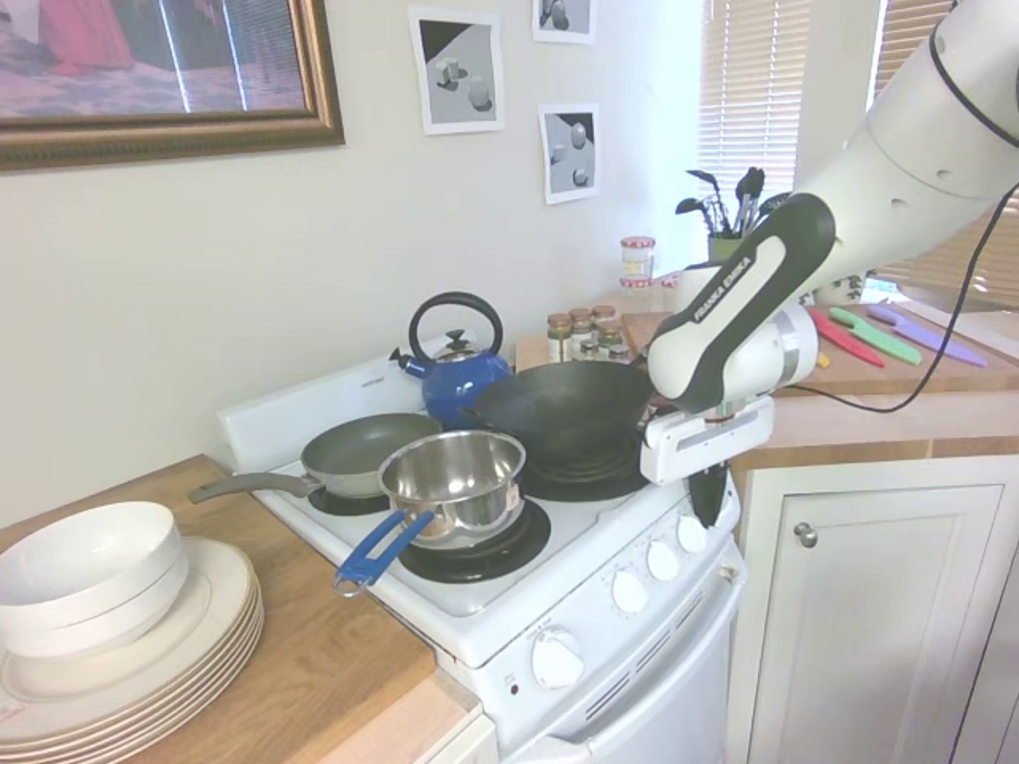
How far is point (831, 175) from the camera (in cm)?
47.1
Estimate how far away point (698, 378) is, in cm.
58.9
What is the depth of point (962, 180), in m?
0.41
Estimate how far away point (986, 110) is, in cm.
38.0
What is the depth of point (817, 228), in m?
0.47
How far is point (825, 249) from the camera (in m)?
0.47
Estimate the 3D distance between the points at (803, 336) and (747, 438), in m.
0.21
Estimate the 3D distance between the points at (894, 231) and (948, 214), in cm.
3.3
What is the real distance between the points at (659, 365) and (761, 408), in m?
0.25
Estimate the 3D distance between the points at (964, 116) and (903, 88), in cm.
4.7
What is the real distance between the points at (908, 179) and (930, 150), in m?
0.02
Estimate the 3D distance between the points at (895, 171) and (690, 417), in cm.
36.9
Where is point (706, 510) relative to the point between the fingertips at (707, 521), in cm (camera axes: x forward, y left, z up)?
-2.4, 1.0, 2.0
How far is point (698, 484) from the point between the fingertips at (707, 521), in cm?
6.9
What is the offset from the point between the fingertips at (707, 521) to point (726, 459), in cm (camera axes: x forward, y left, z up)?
-3.1, -1.5, 8.7
